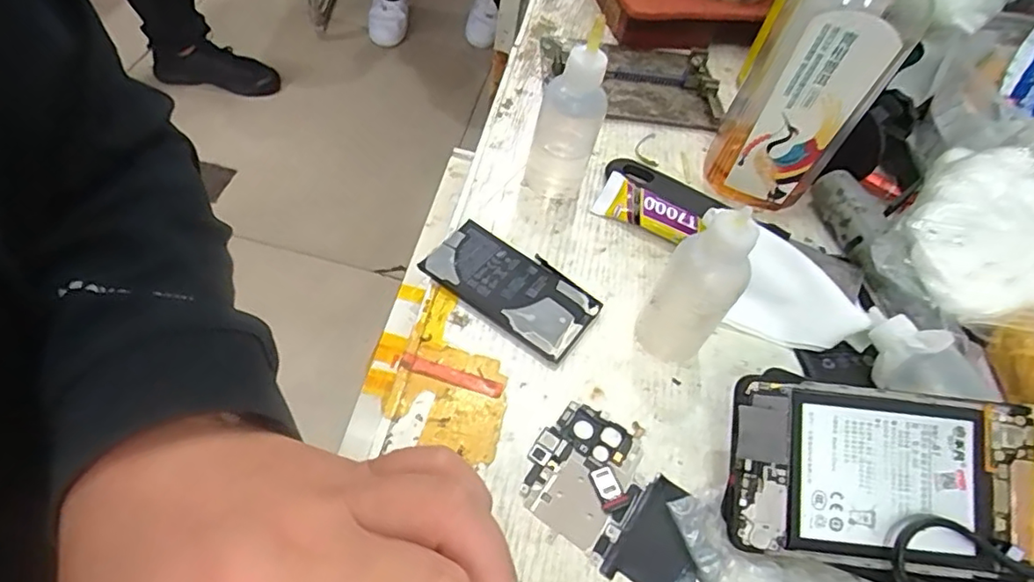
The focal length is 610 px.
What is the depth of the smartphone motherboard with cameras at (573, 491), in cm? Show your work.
Edge pixels: (622, 426), (550, 530)
Real size ≈ 5.5 cm
Size in pixels = √((622 − 550)² + (530 − 426)²) = 126 px
Distance = focal length × real size / size in pixels = 610 × 5.5 / 126 = 26.6 cm
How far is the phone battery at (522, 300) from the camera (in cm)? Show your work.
Edge pixels: (445, 238), (581, 337)
Real size ≈ 8.6 cm
Size in pixels = √((581 − 445)² + (337 − 238)²) = 168 px
Distance = focal length × real size / size in pixels = 610 × 8.6 / 168 = 31.2 cm
